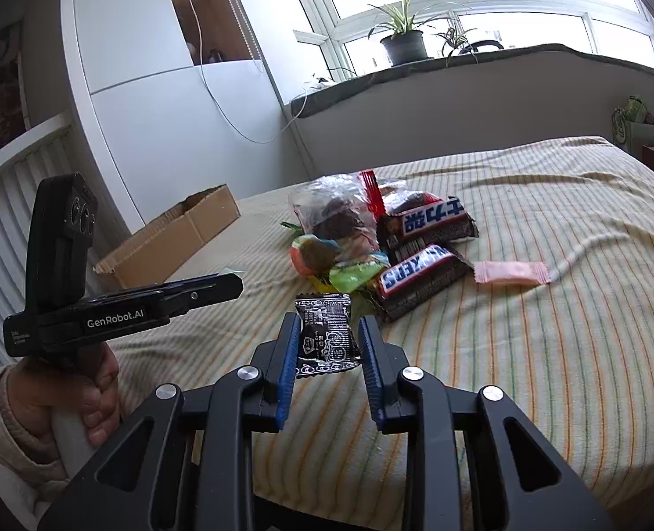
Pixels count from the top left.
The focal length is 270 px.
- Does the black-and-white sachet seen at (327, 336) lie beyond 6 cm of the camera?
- yep
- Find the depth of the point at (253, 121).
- 70.5 cm
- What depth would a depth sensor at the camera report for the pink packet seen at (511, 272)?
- 13.2 cm
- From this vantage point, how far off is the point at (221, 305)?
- 22.3 cm
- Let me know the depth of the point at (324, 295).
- 12.8 cm
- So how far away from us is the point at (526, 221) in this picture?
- 17.0 cm
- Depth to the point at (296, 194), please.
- 31.1 cm
